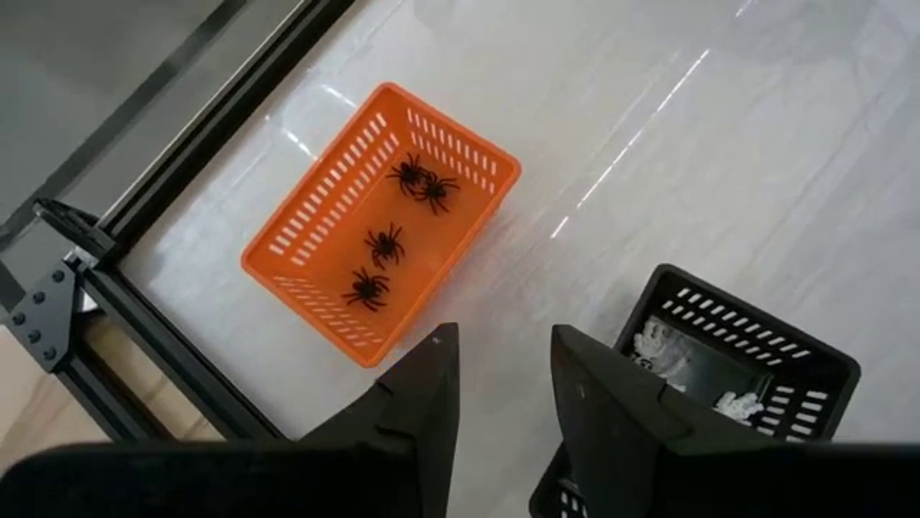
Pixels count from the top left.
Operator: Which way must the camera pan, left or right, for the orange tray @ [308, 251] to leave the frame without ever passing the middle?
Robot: Right
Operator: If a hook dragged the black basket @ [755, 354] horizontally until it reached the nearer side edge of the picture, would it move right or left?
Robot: Right
